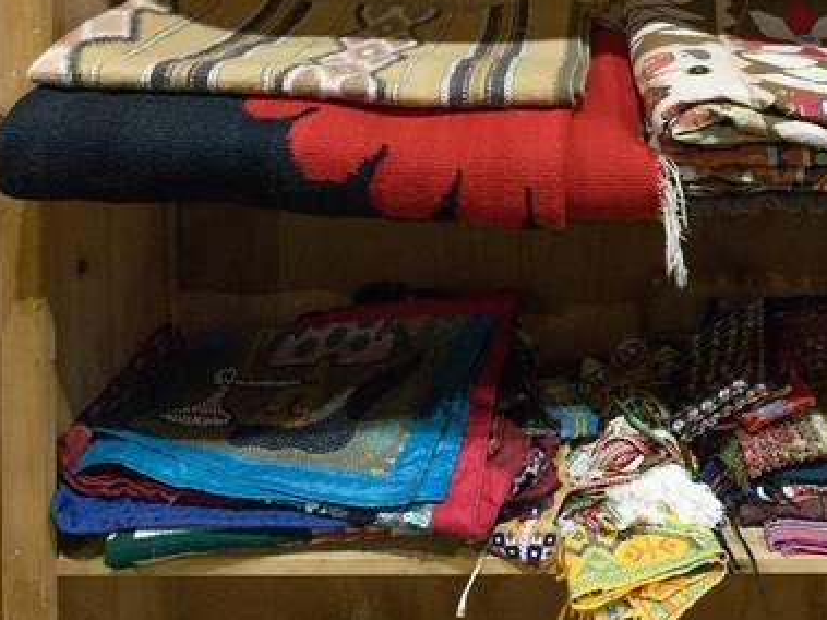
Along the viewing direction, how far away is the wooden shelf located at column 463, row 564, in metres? Looks like 2.126 metres.
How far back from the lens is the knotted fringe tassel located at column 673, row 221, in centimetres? I'd say 199.6 centimetres.
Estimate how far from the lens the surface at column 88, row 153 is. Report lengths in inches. 78.2 inches from the camera.
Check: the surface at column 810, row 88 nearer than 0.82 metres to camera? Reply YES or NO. NO
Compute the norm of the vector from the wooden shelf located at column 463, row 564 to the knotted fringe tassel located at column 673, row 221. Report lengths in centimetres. About 38.8 centimetres apart.
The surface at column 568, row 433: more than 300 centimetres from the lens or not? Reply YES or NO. NO
